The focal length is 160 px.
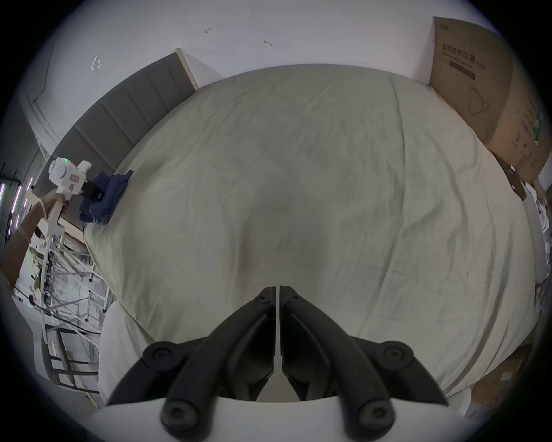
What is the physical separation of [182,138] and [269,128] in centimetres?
27.2

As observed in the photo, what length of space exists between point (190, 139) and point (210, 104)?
25.9 centimetres

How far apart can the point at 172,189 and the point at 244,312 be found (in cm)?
28.8

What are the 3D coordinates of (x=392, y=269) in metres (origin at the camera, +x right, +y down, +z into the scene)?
(0.124, 0.051, 0.140)

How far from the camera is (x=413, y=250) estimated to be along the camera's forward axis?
0.142m

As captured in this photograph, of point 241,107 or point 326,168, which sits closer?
point 326,168

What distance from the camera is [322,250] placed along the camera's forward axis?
0.168m

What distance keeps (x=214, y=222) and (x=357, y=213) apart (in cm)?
18.4

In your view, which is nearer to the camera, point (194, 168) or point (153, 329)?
point (153, 329)

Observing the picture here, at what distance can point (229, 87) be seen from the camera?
1.873ft

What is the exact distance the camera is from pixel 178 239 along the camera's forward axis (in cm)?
21.6

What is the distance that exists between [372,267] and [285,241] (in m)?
0.100

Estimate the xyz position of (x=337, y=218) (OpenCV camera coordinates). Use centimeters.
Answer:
(7.1, -0.3, 18.0)

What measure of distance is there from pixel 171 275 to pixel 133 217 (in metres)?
0.200

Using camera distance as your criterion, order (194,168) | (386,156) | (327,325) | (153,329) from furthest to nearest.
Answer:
(194,168) → (386,156) → (153,329) → (327,325)

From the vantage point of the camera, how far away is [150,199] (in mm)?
277

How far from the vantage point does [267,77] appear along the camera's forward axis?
526 mm

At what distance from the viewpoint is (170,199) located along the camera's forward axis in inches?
10.21

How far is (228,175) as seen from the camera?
0.250 m

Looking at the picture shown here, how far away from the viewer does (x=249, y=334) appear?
0.061 m

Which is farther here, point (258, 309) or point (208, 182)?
point (208, 182)

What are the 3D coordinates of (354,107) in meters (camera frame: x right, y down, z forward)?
(0.181, -0.261, 0.291)

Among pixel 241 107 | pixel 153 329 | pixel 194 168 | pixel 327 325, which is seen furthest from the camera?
pixel 241 107
